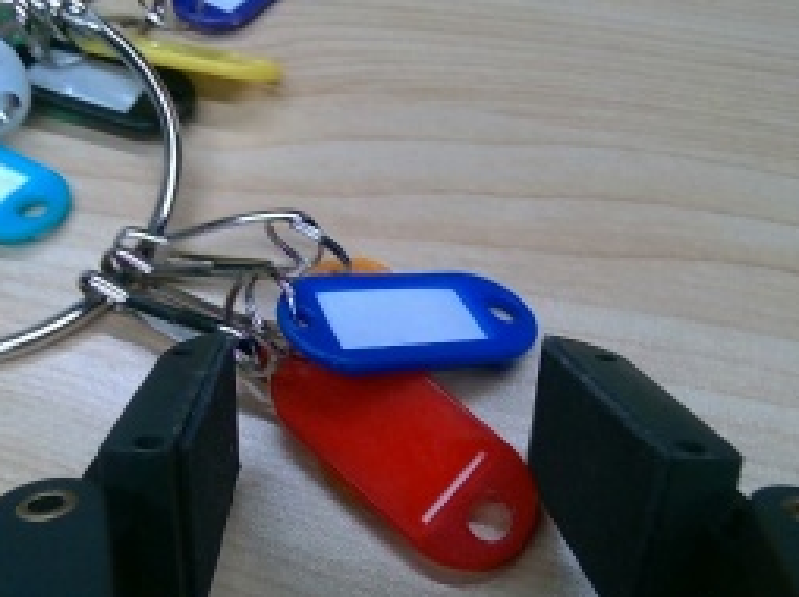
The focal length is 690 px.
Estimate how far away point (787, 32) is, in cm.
17.1
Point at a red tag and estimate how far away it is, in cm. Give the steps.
Position in the image: (397, 438)
Endpoints: (365, 498), (452, 399)
Apparent size = √((452 - 365)² + (498 - 399)²) = 132 px
Physical size ≈ 2.1 cm
Distance = focal length · physical size / apparent size = 690 · 2.1 / 132 = 11.0 cm
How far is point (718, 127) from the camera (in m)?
0.15
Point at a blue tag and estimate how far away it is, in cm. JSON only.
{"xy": [382, 322], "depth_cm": 11.3}
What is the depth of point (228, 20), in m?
0.17
